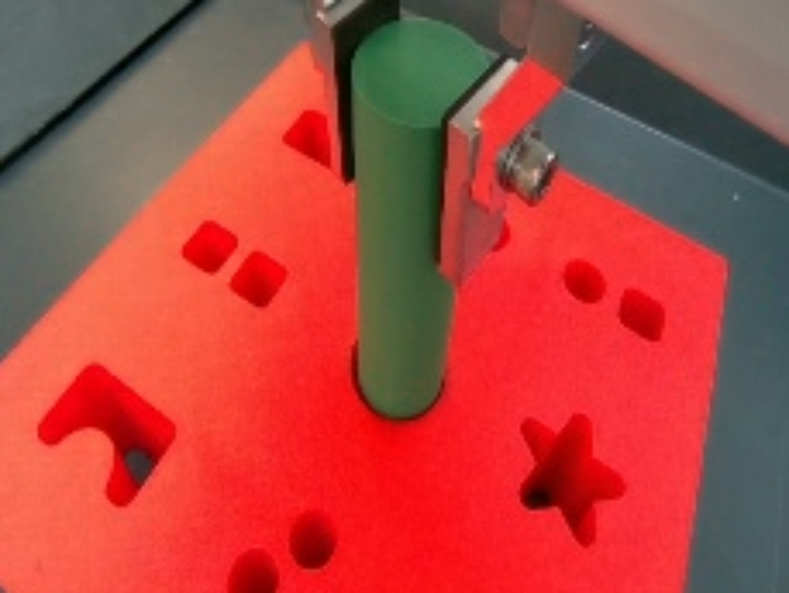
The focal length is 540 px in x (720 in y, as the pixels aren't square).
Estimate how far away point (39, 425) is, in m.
0.177
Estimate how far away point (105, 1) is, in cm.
34.0
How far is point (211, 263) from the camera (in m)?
0.232
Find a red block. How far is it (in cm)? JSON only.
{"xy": [180, 474], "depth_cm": 17.3}
